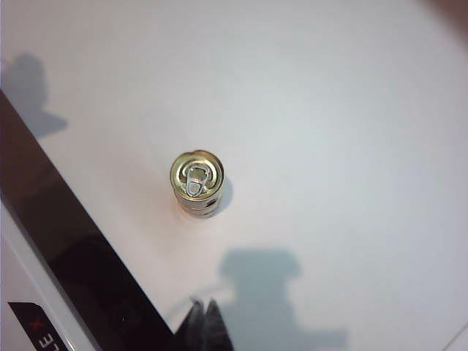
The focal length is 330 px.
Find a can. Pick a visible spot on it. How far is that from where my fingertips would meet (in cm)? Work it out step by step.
Where the fingertips would meet: pixel (207, 303), depth ~ 9.6 cm
Can: pixel (197, 171), depth ~ 33.5 cm
Forward = object depth - fingertip depth = 33.5 - 9.6 = 23.9 cm
Right of the fingertips ~ -3.2 cm
Down from the fingertips ~ -4.0 cm
Total distance = sqrt(forward**2 + right**2 + down**2) = sqrt(23.9**2 + (-3.2)**2 + (-4.0)**2) = 24.4 cm
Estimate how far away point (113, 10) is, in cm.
48.8
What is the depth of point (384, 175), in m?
0.460
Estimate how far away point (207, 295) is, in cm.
40.8
